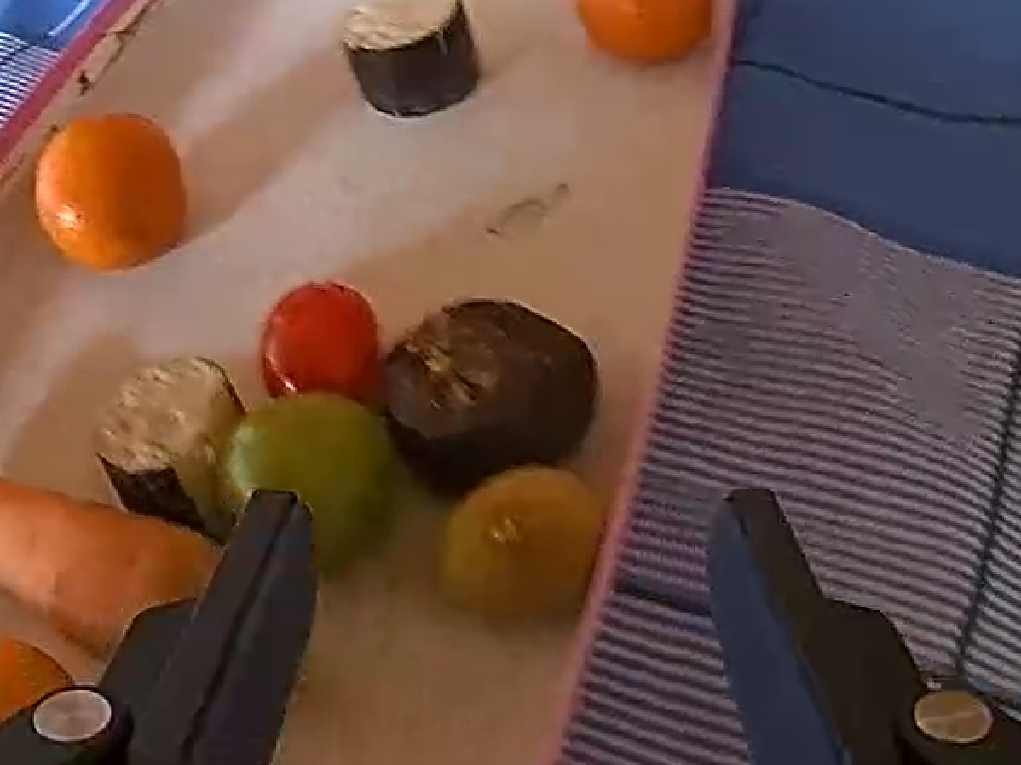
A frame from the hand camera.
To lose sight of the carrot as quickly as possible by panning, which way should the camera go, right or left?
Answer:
Right.
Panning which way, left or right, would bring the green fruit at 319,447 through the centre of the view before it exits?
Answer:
Left.
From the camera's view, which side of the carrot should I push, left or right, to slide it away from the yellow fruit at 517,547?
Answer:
Right.
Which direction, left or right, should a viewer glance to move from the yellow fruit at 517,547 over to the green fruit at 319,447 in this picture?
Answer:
Left.
